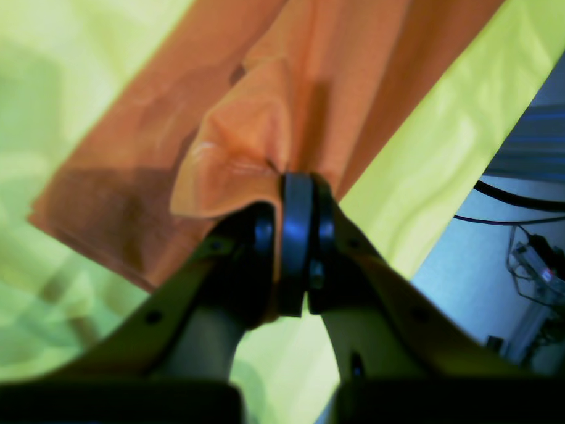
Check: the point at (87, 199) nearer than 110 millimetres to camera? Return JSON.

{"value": false}

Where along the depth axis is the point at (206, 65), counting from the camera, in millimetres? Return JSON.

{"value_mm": 162}

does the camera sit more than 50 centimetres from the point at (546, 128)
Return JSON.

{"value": false}

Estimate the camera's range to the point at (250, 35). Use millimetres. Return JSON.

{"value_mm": 166}

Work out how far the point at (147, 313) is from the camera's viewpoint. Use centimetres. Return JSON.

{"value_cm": 6.7}

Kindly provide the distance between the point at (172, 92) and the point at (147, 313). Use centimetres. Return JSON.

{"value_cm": 12.3}

